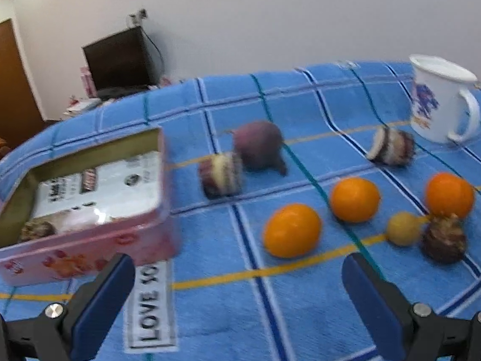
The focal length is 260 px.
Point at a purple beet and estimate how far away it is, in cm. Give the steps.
Position in the image: (257, 142)
Edges: (255, 121), (261, 169)
Apparent size = √((261 − 255)² + (169 − 121)²) = 48 px
Actual size ≈ 4.7 cm
Depth = focal length × actual size ÷ apparent size = 260 × 4.7 ÷ 48 = 25.5 cm
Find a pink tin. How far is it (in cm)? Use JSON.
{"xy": [147, 236], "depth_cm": 17.0}
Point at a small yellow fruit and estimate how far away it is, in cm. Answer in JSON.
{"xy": [403, 232], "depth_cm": 15.6}
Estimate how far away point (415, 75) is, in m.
0.248
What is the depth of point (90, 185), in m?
0.280
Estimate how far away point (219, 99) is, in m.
0.329
